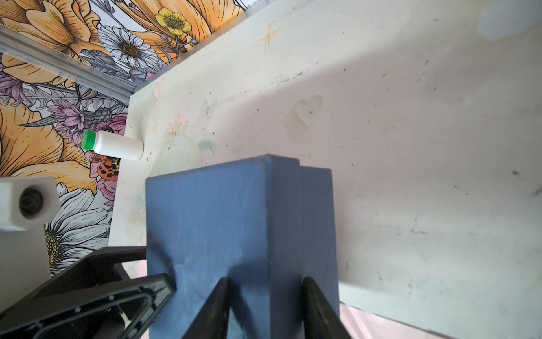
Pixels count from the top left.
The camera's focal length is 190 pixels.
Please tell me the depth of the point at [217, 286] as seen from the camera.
Approximately 84 mm.
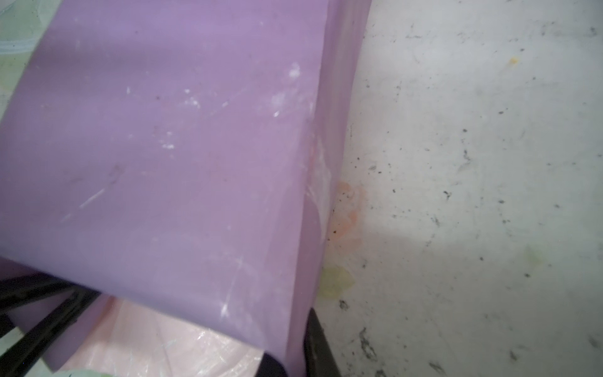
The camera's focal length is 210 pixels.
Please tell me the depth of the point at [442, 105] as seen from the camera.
Approximately 137 mm.
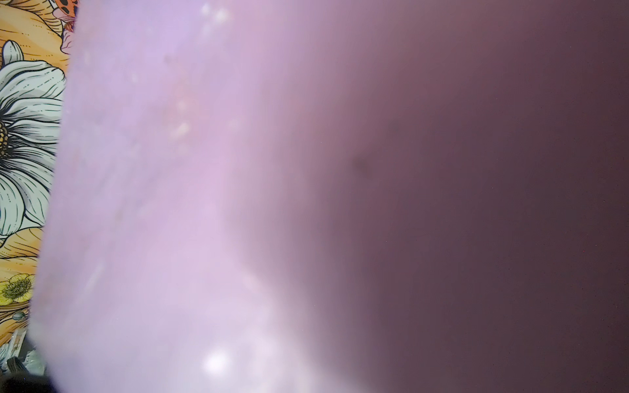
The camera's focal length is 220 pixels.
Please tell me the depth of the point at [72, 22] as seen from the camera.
Approximately 444 mm.
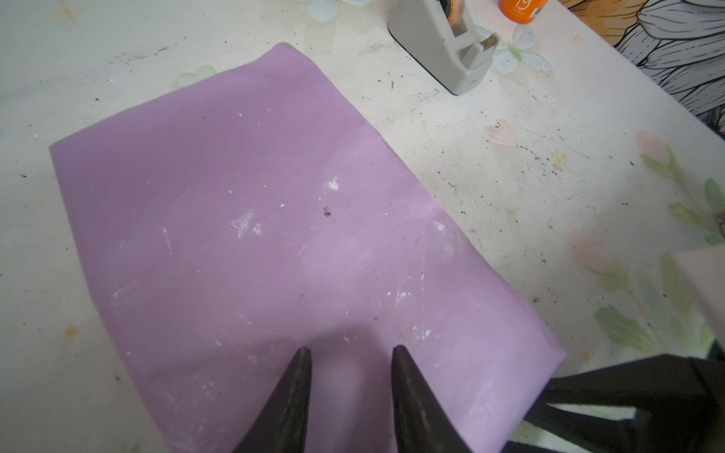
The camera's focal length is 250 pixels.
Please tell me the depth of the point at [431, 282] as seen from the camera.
Approximately 114 mm.
